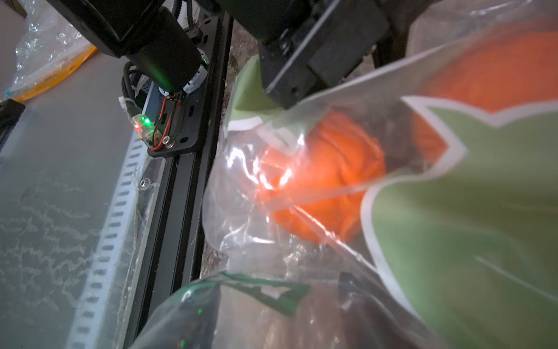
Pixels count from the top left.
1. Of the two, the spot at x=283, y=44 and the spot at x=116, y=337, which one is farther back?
spot at x=116, y=337
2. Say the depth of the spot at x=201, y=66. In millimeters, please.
229
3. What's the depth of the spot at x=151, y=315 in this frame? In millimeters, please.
161
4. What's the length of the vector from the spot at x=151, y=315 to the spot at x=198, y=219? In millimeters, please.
79
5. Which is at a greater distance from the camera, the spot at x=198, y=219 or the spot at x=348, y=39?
spot at x=198, y=219
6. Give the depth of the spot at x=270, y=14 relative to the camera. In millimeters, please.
80
